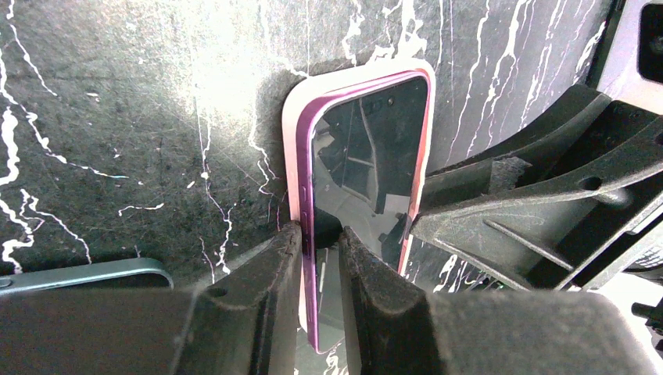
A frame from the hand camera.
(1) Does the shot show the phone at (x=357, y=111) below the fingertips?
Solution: no
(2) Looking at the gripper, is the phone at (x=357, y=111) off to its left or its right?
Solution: right
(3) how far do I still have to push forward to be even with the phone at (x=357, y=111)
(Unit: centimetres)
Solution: 1.9 centimetres
